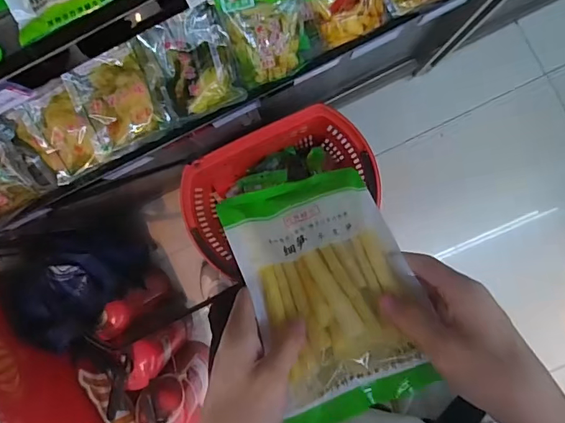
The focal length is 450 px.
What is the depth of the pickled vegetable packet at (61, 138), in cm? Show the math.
Endpoints: (33, 95), (83, 172)
True size ≈ 17.9 cm
Apparent size = √((83 - 33)² + (172 - 95)²) = 92 px
Depth = focal length × true size / apparent size = 450 × 17.9 / 92 = 87.6 cm
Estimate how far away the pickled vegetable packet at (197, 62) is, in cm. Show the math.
Endpoints: (174, 15), (206, 115)
True size ≈ 19.5 cm
Apparent size = √((206 - 174)² + (115 - 15)²) = 105 px
Depth = focal length × true size / apparent size = 450 × 19.5 / 105 = 83.6 cm
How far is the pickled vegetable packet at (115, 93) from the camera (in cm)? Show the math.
Endpoints: (94, 57), (137, 147)
True size ≈ 19.0 cm
Apparent size = √((137 - 94)² + (147 - 57)²) = 100 px
Depth = focal length × true size / apparent size = 450 × 19.0 / 100 = 85.5 cm
